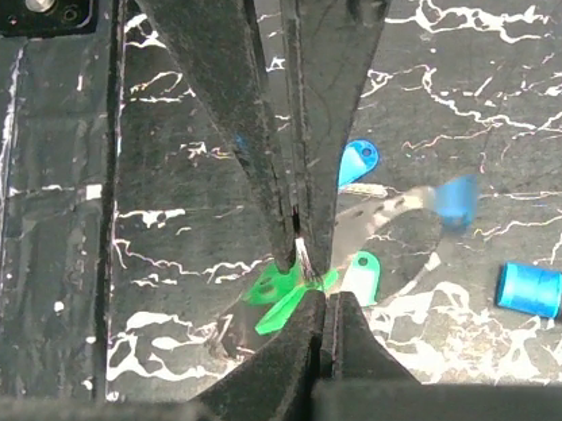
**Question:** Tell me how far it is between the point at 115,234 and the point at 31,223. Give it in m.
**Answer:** It's about 0.056 metres.

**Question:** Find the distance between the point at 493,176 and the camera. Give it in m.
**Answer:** 0.349 metres from the camera.

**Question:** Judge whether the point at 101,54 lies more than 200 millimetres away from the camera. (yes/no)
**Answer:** Yes

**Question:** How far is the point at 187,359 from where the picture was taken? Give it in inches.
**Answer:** Maybe 13.8 inches.

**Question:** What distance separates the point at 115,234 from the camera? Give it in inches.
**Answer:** The depth is 14.9 inches.

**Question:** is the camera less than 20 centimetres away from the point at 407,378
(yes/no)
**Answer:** Yes

